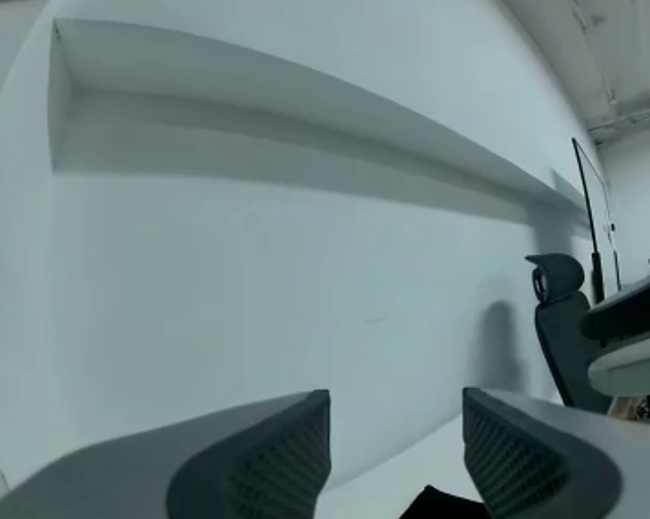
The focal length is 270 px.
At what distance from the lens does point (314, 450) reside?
0.087 metres

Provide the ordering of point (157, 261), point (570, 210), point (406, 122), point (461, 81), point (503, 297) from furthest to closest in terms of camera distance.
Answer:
point (570, 210) → point (503, 297) → point (461, 81) → point (406, 122) → point (157, 261)

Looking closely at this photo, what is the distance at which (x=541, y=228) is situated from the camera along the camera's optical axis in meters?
1.188

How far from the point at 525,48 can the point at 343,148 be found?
6.347ft

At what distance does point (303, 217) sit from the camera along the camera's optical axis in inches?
21.60

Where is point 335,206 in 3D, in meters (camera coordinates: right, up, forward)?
(0.021, 0.113, 0.586)

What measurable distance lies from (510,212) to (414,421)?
0.946 meters

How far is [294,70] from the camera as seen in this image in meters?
0.406

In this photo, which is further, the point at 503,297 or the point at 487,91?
the point at 503,297

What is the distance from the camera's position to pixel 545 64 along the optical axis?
163.7 cm

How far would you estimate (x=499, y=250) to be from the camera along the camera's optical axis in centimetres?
90.8

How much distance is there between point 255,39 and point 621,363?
1.795 feet

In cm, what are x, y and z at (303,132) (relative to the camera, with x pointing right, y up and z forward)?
(-5.4, 27.1, 56.8)

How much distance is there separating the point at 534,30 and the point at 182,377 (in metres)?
3.090

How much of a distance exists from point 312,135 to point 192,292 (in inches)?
15.38

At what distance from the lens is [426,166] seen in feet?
2.460

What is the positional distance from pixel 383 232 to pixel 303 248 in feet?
0.686

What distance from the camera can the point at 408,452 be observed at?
49.1cm

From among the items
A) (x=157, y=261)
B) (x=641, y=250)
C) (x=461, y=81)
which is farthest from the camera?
(x=641, y=250)

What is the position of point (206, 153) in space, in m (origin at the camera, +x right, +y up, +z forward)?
(-0.214, 0.183, 0.473)

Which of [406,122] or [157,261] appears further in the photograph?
[406,122]

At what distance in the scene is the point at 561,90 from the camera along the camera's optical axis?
72.92 inches
